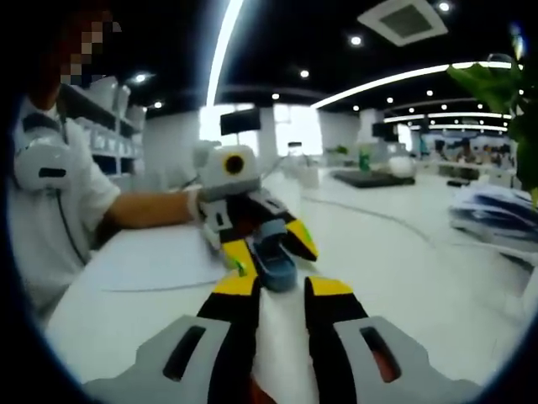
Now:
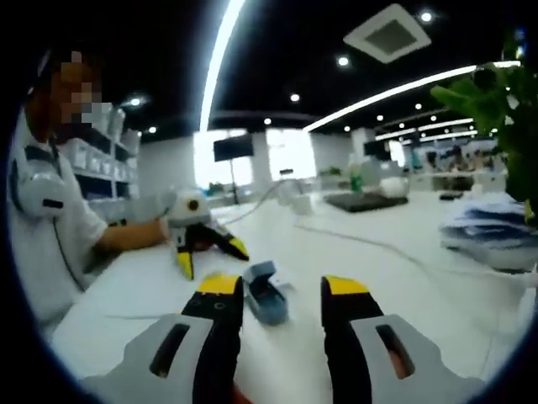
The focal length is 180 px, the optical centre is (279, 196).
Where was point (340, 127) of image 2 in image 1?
[349, 106]
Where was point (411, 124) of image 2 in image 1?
[421, 109]
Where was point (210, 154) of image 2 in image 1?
[217, 128]
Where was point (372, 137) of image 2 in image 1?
[381, 119]
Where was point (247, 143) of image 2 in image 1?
[254, 117]
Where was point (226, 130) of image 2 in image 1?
[233, 105]
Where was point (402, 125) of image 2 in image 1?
[412, 110]
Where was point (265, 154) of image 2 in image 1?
[272, 129]
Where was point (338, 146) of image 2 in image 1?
[346, 125]
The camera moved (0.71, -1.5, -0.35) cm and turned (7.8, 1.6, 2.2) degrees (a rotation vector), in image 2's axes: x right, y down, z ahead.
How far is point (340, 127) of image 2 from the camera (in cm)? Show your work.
In image 1: (349, 106)
Lens distortion: too large to triangulate
Depth by eye ≈ 563.5 cm
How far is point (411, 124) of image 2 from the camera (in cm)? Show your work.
In image 1: (421, 109)
Lens distortion: too large to triangulate
Depth by eye ≈ 418.7 cm
